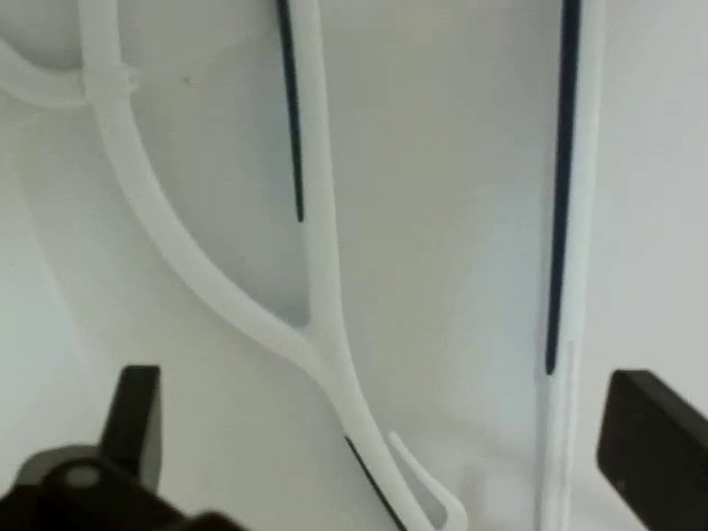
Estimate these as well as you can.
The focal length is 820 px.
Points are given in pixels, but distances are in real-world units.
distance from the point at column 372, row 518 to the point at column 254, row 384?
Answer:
roughly 7.1 centimeters
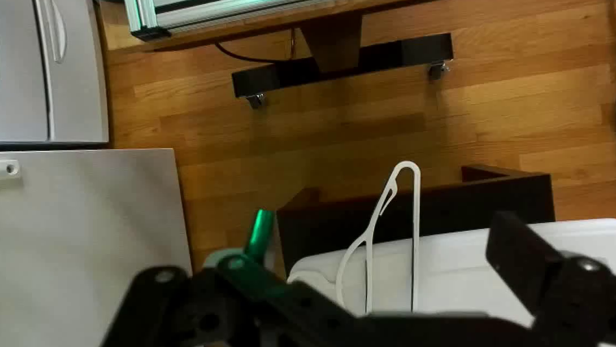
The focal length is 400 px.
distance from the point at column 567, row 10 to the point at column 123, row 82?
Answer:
roughly 139.0 centimeters
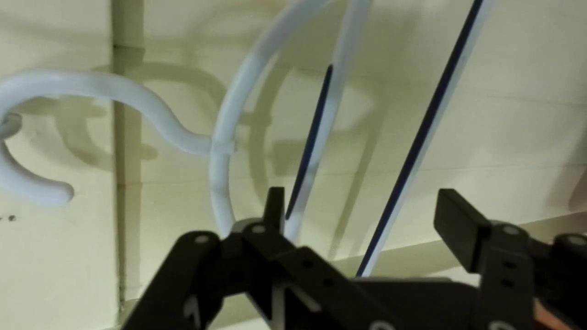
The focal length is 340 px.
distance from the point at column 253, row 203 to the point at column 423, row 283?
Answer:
roughly 15.9 centimeters
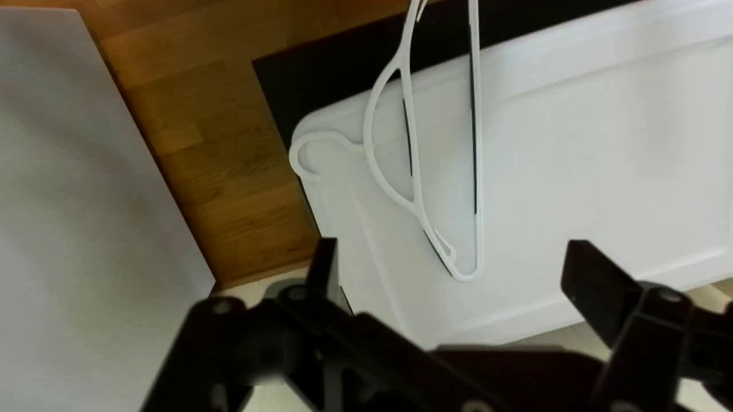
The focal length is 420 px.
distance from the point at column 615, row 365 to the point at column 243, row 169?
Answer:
roughly 110.9 centimeters
